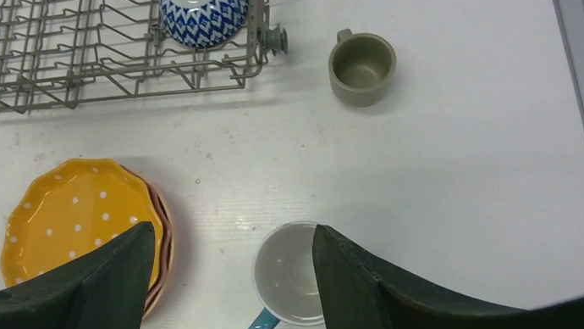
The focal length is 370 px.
Picture-wise, does getting the orange dotted plate at <85, 201> to the blue mug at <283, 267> require moving it down or up?
=> down
are the fingers sitting to the left of the orange dotted plate at <85, 201>? Reply YES or NO.
=> NO
I need the blue-white bowl at <203, 6> at the orange dotted plate at <85, 201>. Do I move it left or right in the picture?
=> left
